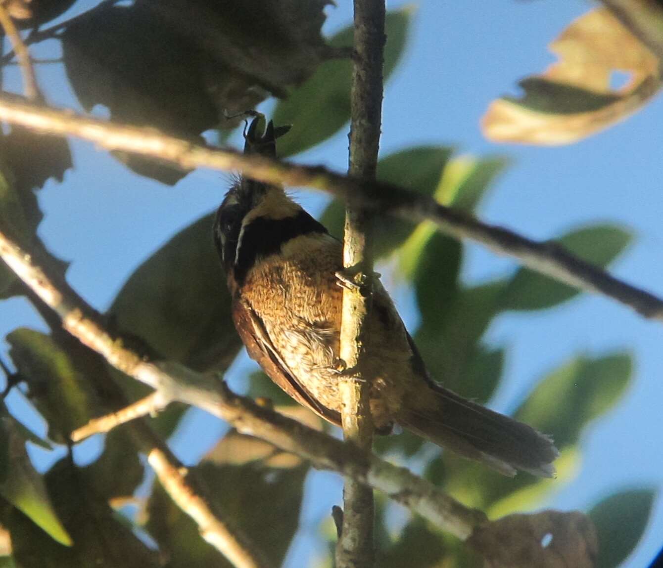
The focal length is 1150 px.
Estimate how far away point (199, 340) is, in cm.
45.9
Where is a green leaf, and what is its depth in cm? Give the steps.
Location: (180, 308)
Endpoints: (170, 431), (190, 225)
Size in pixels = sqrt((190 - 170)**2 + (431 - 225)**2) = 207 px
Actual size ~ 8.2 cm
Depth = focal length * actual size / size in pixels = 1150 * 8.2 / 207 = 45.6 cm
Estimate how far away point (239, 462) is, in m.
0.429
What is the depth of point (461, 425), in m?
0.448
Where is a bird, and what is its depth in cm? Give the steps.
Location: (309, 328)
Endpoints: (218, 211), (550, 476)
Size in pixels = sqrt((550 - 218)**2 + (476 - 211)**2) = 425 px
Actual size ~ 16.3 cm
Depth = focal length * actual size / size in pixels = 1150 * 16.3 / 425 = 44.1 cm
